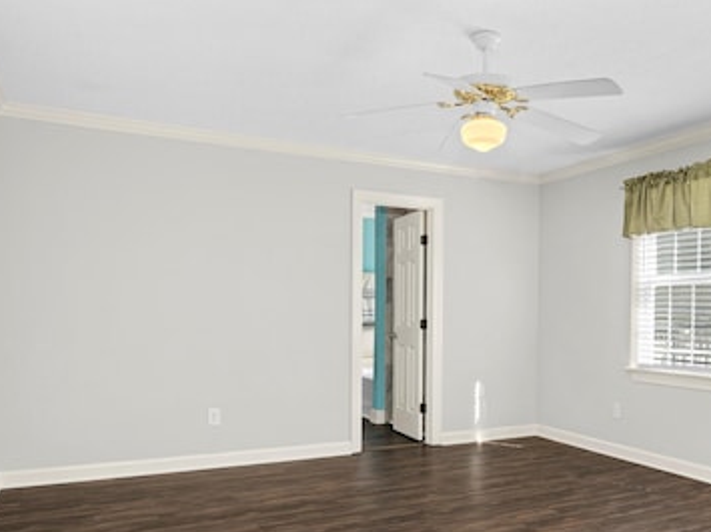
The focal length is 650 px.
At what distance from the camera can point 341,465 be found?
5.16 meters

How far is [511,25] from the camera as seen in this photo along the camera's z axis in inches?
121

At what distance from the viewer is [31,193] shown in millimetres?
4910

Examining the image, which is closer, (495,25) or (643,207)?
(495,25)

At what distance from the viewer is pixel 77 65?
13.1 feet

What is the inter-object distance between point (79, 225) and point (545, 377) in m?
4.19

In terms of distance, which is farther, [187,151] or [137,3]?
[187,151]

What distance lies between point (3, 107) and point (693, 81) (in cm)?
441

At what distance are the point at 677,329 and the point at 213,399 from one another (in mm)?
3659

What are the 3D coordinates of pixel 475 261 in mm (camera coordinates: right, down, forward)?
(1155, -44, 6119)

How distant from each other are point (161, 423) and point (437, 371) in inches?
93.2

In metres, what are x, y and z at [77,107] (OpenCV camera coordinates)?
(-1.83, -1.05, 4.83)

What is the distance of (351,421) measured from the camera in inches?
219

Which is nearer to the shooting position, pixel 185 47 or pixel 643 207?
pixel 185 47

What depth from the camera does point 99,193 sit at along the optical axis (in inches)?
199

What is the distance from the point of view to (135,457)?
500 cm

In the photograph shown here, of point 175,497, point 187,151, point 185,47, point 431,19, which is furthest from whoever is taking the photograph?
point 187,151

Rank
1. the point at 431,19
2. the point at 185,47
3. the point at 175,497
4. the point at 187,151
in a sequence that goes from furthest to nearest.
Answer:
the point at 187,151 > the point at 175,497 > the point at 185,47 > the point at 431,19

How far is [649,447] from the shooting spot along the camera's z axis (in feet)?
15.9

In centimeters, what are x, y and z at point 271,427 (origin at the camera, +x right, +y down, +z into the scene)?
(-66, 131, 534)

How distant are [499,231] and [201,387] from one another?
3.05 m

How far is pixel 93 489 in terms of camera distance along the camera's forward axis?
15.2 feet

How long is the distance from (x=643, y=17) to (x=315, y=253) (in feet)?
10.7
